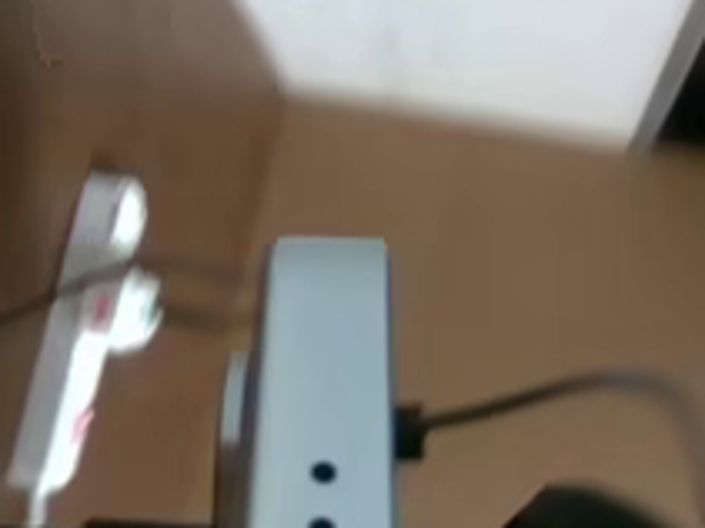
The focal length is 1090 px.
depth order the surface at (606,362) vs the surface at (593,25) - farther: The surface at (606,362).
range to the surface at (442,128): 112.4 cm.
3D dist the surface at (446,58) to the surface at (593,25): 17.2 cm.
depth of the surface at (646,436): 103.2 cm.
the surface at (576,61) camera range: 93.5 cm.
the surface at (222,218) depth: 103.2 cm.
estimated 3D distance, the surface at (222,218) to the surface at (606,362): 39.1 cm.
